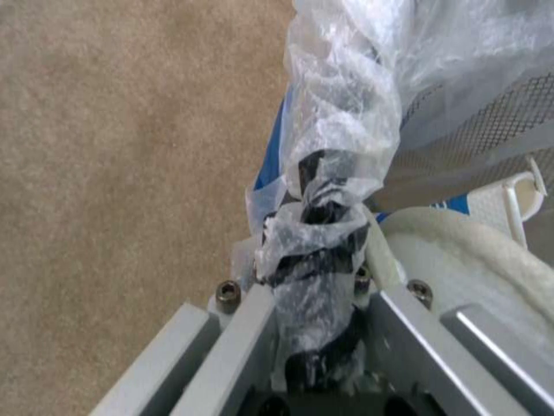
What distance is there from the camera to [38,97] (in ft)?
1.21

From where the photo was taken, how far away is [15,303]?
0.29 metres

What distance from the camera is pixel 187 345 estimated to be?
0.255 ft

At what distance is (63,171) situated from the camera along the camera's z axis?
348 millimetres

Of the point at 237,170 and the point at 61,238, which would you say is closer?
the point at 61,238

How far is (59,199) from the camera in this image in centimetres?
33.6

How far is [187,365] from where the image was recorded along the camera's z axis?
0.253 feet

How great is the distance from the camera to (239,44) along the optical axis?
0.52m

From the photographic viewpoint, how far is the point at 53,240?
1.051 feet

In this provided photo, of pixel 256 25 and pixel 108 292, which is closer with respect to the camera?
pixel 108 292

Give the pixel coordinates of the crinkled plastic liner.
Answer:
(340,145)

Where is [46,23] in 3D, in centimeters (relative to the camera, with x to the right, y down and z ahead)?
(-33.6, -20.4, 40.9)

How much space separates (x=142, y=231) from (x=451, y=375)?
357 millimetres

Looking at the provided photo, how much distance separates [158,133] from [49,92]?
0.14 meters

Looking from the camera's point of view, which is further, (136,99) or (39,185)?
(136,99)

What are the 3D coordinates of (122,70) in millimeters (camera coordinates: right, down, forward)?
(-231, -158, 422)

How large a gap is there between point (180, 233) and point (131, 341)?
10.9 cm

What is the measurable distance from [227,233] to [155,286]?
0.340ft
